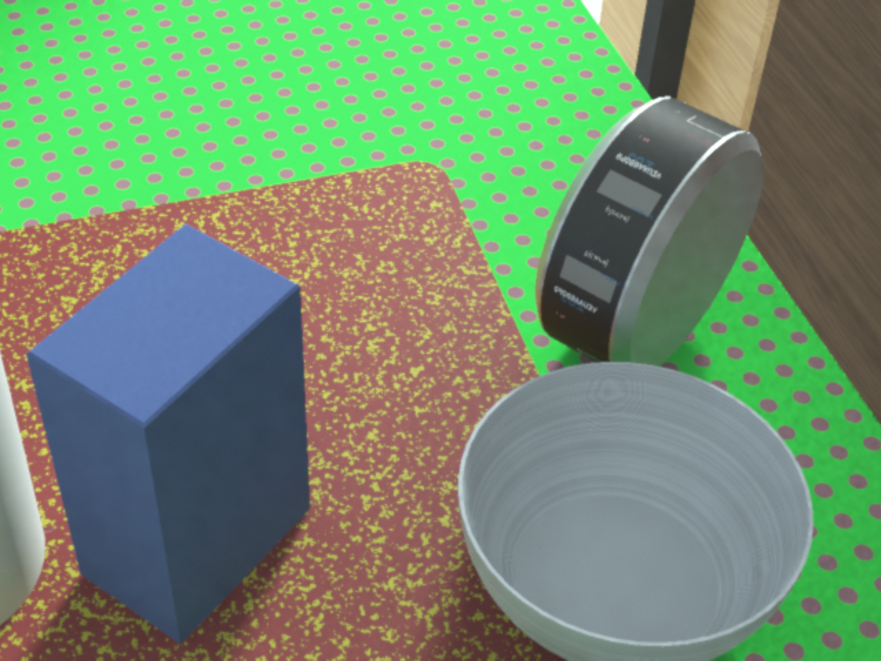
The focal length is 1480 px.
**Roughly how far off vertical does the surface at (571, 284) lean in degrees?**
13°

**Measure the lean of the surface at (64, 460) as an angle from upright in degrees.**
0°

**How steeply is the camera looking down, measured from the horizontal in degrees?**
47°

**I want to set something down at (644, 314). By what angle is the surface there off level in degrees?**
90°

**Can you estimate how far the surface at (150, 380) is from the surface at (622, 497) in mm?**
164 millimetres

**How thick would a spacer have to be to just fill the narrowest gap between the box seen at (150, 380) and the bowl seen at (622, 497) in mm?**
45 millimetres

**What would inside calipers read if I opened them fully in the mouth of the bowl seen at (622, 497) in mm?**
93 millimetres

